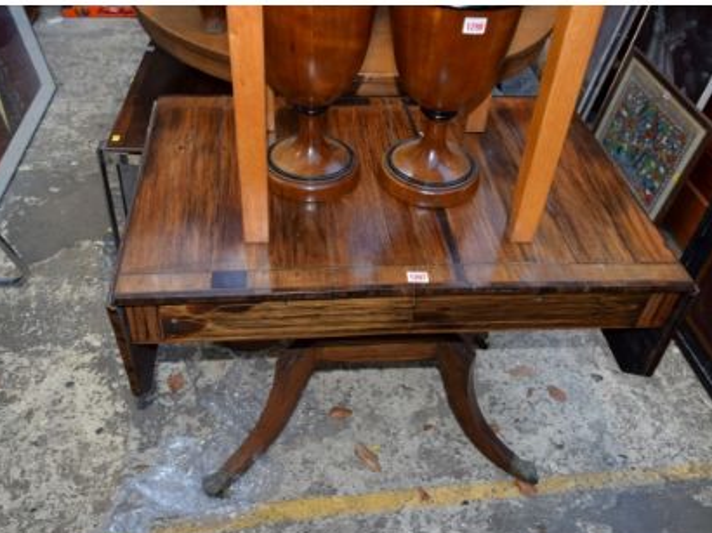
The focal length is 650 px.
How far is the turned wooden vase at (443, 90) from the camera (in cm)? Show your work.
Opposite edges: (456, 6), (443, 207)
Real size ≈ 34.8 cm
Size in the image = √((456 - 443)² + (207 - 6)²) = 201 px
Distance from the camera = focal length · real size / size in the image = 650 · 34.8 / 201 = 112.5 cm
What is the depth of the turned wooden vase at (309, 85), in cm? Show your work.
Opposite edges: (319, 5), (319, 201)
Real size ≈ 33.9 cm
Size in the image = 201 - 5 = 196 px
Distance from the camera = focal length · real size / size in the image = 650 · 33.9 / 196 = 112.4 cm
